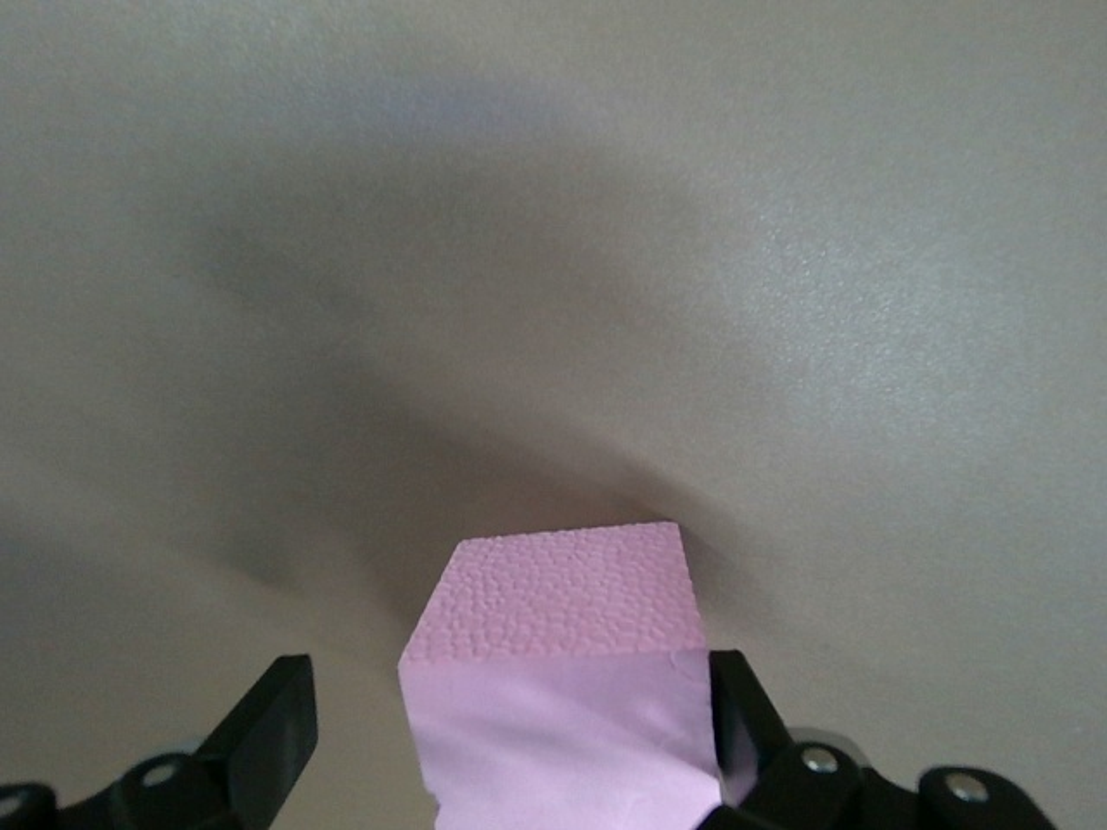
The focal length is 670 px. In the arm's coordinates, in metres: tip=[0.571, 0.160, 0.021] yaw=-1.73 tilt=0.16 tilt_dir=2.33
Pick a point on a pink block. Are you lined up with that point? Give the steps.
Pink block: pixel (556, 682)
Spot straight below the gripper: (513, 661)
Error right in the picture ≈ 0.013 m
Error up in the picture ≈ 0.017 m, ignoring height (the point only appears below the landing spot because of the viewpoint)
Picture right, in the arm's axes = (cos(yaw), sin(yaw)) = (cos(-1.73), sin(-1.73)) = (-0.159, -0.987)
Picture up, in the arm's axes = (-sin(yaw), cos(yaw)) = (0.987, -0.159)
Move = error right × picture right + error up × picture up = 0.013 × (-0.159, -0.987) + 0.017 × (0.987, -0.159) = (0.015, -0.016) m
New position = tip + move = (0.571, 0.160) + (0.015, -0.016) = (0.586, 0.144) m
Length of the move = √(0.015² + (-0.016)²) = 0.022 m
Lined up (within 0.02 m)? 0.022 ≥ 0.02, so no
